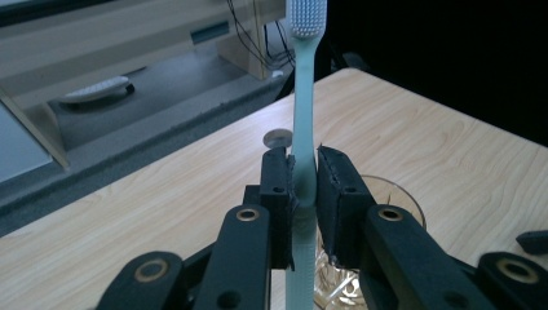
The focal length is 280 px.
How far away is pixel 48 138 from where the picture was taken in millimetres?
1361

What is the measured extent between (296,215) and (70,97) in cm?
202.8

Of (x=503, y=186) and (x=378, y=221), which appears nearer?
(x=378, y=221)

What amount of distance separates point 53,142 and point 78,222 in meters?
1.362

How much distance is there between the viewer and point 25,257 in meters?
0.322

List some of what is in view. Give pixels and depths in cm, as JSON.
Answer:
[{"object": "toothbrush", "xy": [304, 116], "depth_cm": 9.7}]

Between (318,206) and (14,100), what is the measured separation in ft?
5.001

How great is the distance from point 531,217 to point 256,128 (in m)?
0.362

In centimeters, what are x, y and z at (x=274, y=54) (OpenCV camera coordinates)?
(0.3, -65.6, 183.2)

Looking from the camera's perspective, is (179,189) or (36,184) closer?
(179,189)

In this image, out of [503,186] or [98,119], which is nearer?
[503,186]

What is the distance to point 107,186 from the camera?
0.393 m

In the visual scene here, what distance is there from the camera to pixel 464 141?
392 mm

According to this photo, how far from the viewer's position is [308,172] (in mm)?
98

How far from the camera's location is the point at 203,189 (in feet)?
1.227

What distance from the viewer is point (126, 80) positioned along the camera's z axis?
181.0 centimetres

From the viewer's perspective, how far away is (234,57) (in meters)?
1.969

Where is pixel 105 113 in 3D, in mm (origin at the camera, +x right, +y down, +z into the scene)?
(-1037, -259, 1713)
